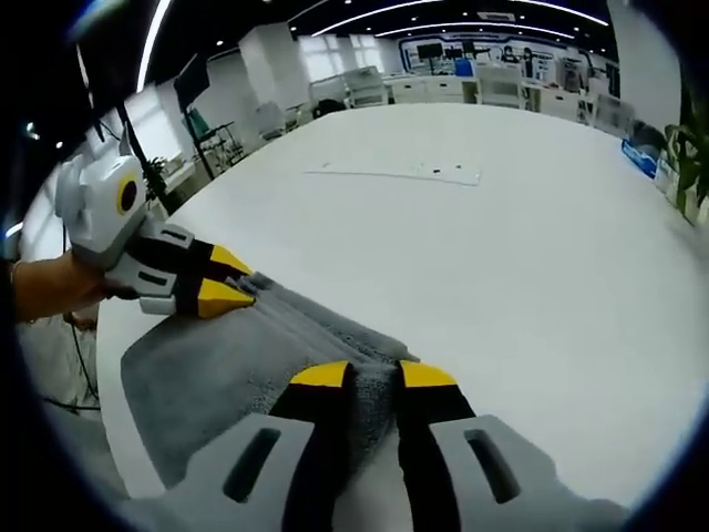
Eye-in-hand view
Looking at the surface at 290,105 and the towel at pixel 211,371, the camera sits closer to the towel at pixel 211,371.
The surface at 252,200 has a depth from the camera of 371 millimeters.
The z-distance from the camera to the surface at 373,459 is 88 millimeters.
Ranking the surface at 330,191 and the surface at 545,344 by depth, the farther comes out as the surface at 330,191.
